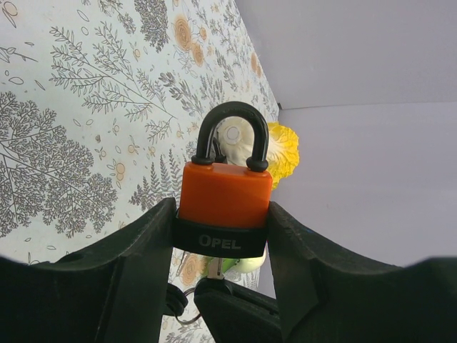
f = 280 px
[request] Taking image rows numbered from the bottom, is the row of the orange OPEL padlock minus the row of the small key at (215,268) positive or negative?
[reply] positive
[request] Measuring distance in pixels from the image's bottom edge, which of the small key at (215,268) or the shackle is farther?
[reply] the shackle
